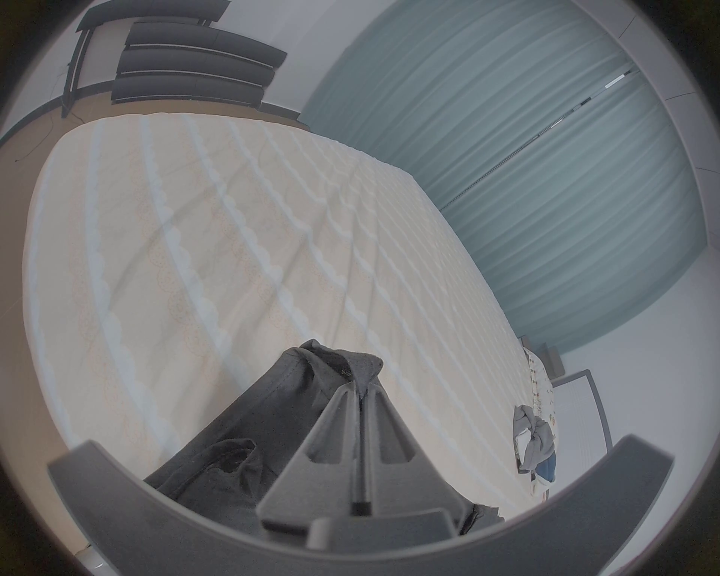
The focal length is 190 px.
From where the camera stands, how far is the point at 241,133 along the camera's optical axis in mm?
262

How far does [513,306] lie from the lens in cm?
132.6

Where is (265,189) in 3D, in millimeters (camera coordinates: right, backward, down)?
(-138, -250, -146)

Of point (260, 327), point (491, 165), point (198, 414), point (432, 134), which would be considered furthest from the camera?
point (432, 134)

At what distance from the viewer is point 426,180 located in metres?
1.290

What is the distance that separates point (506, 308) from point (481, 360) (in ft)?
4.112

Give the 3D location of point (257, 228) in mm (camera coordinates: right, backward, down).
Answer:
(-121, -210, -71)

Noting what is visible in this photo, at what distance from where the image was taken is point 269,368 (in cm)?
15.3

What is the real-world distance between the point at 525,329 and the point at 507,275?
0.550m

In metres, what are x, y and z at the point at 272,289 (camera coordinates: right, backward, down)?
(-0.088, -0.189, 0.001)

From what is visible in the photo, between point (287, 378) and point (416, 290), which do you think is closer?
point (287, 378)

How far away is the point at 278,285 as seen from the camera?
0.195 m

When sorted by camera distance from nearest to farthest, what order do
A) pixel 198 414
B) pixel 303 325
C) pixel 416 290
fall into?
pixel 198 414 < pixel 303 325 < pixel 416 290

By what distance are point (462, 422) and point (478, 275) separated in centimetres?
88.2

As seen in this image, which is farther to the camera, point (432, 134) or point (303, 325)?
point (432, 134)

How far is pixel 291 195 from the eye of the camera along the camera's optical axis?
0.924ft

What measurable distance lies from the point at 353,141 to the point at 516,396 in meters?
2.075

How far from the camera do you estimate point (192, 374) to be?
11.0 centimetres

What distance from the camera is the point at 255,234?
0.204 m

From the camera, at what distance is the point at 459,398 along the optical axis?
1.031ft

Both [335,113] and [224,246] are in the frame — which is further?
[335,113]

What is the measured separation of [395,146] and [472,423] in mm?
1707

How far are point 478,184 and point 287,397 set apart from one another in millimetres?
1548
